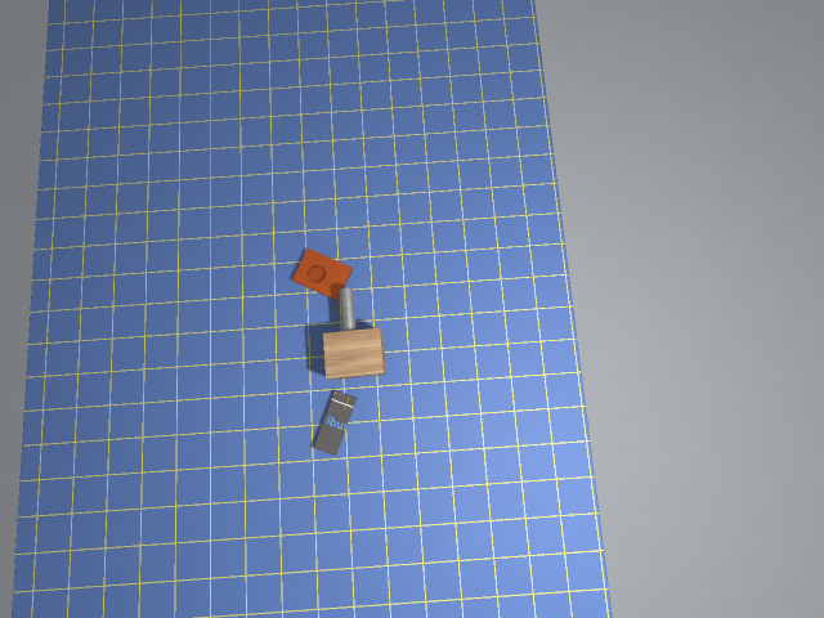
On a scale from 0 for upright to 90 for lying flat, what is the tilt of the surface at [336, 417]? 90 deg
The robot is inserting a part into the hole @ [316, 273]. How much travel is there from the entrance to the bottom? 0.8 centimeters
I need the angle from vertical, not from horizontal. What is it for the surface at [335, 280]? 89 deg
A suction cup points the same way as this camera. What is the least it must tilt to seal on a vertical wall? 81 deg
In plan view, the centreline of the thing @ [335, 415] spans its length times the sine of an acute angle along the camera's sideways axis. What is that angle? 23 deg
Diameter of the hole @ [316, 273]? 2.5 centimeters
